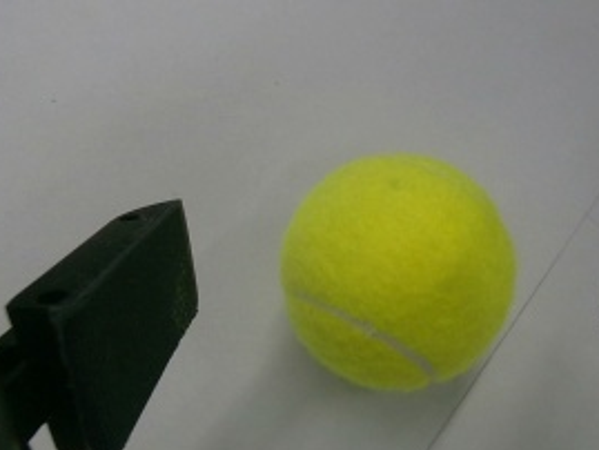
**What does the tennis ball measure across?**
About 61 millimeters.

